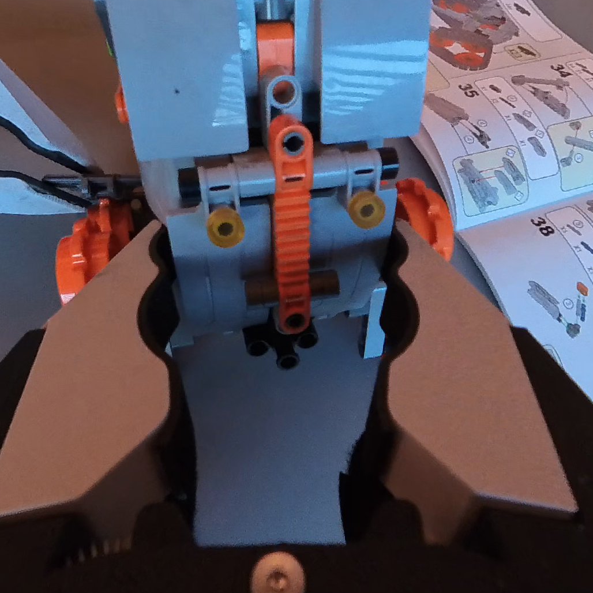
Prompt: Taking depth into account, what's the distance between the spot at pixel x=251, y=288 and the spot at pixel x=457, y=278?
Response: 4.8 cm.

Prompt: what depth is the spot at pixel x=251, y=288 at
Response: 11.6 cm.

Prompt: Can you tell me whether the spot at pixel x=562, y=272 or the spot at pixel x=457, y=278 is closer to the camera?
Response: The spot at pixel x=457, y=278.

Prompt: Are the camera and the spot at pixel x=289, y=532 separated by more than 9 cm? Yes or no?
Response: Yes.

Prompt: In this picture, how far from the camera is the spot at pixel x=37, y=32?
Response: 25.4 cm.

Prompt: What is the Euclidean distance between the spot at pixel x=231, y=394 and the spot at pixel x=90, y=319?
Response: 11.7 cm.

